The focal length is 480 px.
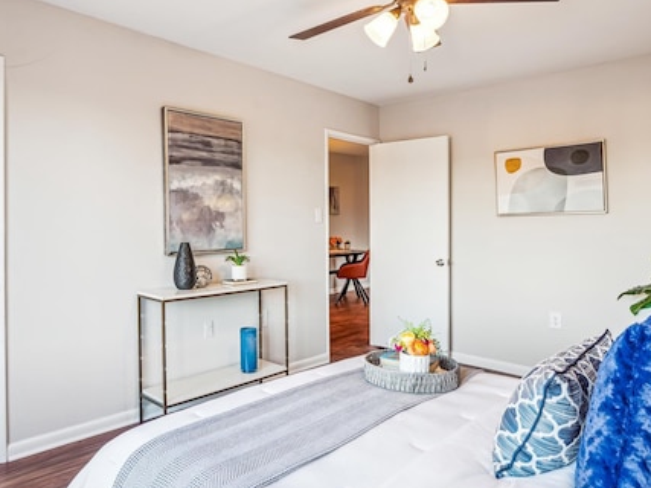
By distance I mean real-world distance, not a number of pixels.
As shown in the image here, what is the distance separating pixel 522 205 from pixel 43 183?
342 cm

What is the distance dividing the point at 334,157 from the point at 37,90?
6.25 m

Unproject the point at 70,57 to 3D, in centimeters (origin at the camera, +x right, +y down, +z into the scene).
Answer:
(-141, -103, 253)

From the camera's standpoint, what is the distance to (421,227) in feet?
14.4

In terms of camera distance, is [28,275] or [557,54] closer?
[28,275]

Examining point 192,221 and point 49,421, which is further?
point 192,221

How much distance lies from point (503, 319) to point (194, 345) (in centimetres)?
251

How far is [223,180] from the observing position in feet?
10.9

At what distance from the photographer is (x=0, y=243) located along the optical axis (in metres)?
2.28

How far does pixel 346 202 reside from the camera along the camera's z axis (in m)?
8.61

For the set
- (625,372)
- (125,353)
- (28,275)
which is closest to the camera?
(625,372)

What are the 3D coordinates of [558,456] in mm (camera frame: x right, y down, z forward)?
(570, 522, 1264)

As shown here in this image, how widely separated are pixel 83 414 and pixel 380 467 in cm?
207

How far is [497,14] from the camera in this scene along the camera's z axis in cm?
274

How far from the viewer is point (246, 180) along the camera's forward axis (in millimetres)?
3524

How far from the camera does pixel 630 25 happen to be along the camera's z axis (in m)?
2.96

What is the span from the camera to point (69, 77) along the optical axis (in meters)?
2.52

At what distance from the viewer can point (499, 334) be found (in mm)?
4157

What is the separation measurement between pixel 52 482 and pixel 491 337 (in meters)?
3.34

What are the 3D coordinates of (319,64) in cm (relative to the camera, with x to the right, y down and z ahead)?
(-5, -133, 354)

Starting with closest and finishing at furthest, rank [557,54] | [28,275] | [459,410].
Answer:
[459,410]
[28,275]
[557,54]

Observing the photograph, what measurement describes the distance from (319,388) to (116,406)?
1.59 m

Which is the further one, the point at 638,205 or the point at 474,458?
the point at 638,205
